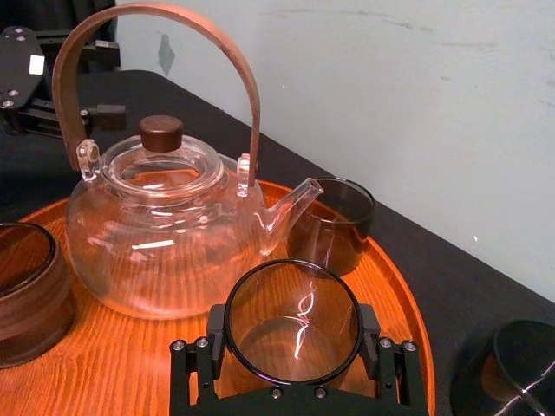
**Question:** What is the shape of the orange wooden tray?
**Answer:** The tray is round.

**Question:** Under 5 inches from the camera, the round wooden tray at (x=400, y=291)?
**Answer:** no

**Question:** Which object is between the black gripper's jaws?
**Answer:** A brown-tinted cup with a dark rim is between the gripper's jaws.

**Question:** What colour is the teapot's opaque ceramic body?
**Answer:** The teapot's body isn't opaque ceramic; it is clear, see-through glass.

